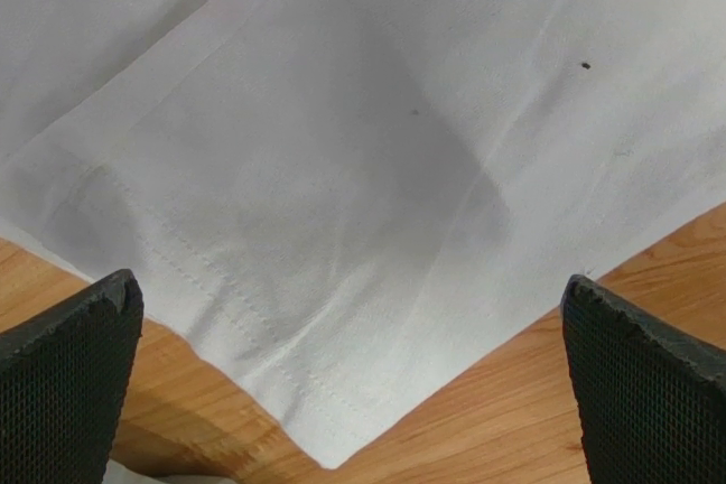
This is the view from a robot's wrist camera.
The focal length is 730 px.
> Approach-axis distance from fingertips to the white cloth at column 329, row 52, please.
0.033m
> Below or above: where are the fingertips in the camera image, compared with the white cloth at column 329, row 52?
below
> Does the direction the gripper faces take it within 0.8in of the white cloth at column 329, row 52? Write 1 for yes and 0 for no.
0
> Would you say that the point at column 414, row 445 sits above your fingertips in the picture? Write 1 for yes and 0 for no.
0
